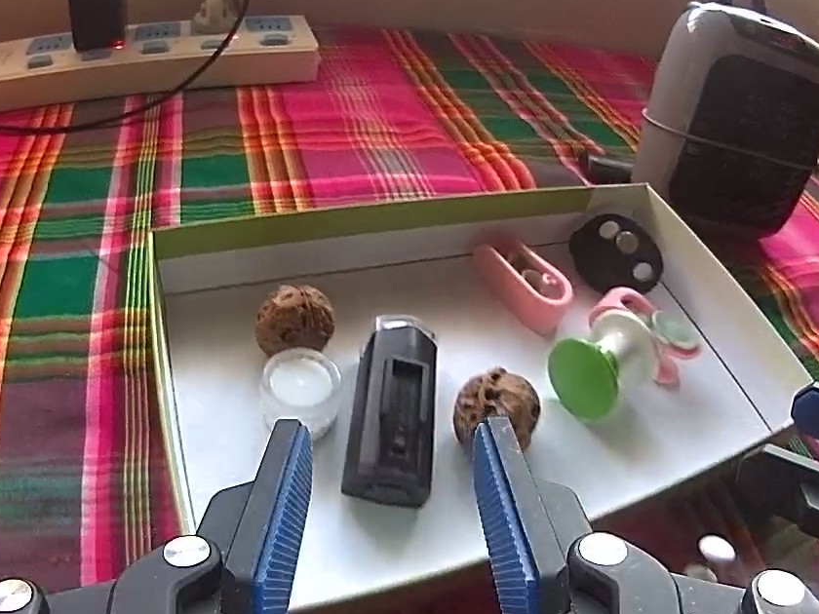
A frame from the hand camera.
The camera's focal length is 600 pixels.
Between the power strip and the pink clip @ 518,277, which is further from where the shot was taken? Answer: the power strip
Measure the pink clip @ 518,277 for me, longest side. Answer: ~4.4 cm
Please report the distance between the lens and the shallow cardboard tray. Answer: ~26.2 cm
